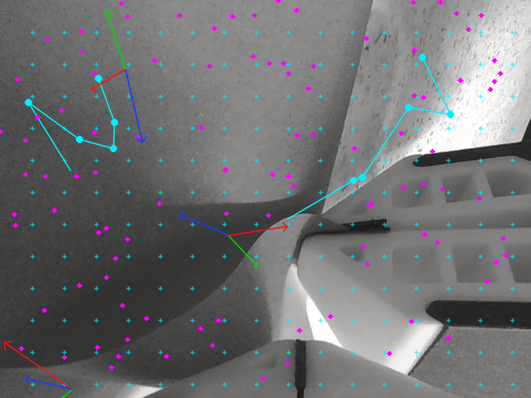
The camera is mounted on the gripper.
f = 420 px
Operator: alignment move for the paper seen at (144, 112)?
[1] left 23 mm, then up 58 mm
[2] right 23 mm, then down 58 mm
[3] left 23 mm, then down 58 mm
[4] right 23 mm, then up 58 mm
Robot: 1
